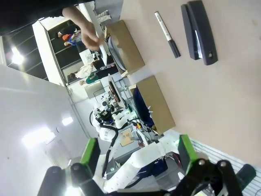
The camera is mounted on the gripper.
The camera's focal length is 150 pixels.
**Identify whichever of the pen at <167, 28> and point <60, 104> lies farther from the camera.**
point <60, 104>

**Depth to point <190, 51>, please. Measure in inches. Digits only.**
10.6

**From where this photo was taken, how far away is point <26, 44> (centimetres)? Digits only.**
465.2

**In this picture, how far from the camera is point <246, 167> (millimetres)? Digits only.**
404

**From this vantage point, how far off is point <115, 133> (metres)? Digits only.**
1.031

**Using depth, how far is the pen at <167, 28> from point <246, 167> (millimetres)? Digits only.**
575

